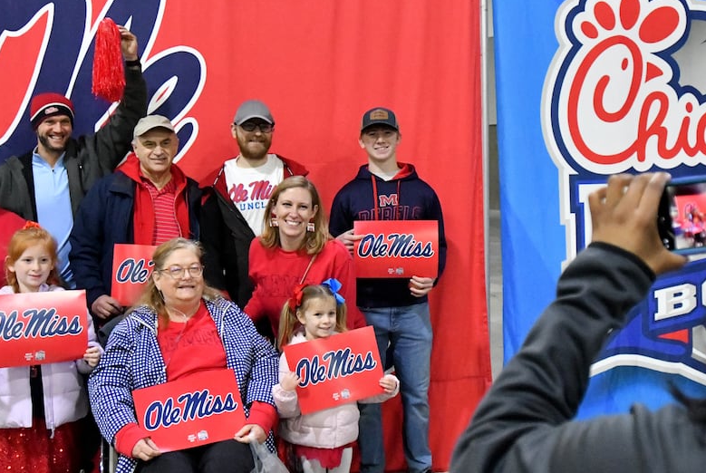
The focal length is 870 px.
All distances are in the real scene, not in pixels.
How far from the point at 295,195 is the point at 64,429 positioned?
3.92 feet

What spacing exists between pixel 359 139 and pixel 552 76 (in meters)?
0.93

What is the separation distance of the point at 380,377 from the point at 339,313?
0.29 metres

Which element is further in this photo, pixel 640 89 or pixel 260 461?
pixel 640 89

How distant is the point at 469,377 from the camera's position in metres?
4.10

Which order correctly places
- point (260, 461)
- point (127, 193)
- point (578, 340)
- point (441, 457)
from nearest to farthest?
point (578, 340) < point (260, 461) < point (127, 193) < point (441, 457)

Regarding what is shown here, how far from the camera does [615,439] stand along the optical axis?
68 centimetres

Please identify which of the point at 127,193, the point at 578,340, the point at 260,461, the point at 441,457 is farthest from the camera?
the point at 441,457

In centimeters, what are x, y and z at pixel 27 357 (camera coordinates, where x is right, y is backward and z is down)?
(-109, -300, 41)

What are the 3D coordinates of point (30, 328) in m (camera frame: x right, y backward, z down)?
(-1.08, -3.00, 0.31)

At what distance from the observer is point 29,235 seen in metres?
3.19

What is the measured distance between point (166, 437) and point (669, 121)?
2684mm

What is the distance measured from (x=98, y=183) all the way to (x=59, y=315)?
66 cm

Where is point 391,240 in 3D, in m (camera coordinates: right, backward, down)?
(0.16, -3.63, 0.02)

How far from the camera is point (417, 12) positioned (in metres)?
3.93

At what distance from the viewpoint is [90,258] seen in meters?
3.45

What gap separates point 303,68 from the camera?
3.94 m

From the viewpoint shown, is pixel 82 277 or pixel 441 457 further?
pixel 441 457

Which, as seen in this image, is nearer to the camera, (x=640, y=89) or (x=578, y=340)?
(x=578, y=340)

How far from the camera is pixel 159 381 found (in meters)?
2.98

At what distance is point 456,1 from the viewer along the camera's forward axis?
3.94 metres

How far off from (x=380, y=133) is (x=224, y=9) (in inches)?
35.7

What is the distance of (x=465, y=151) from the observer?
401 centimetres
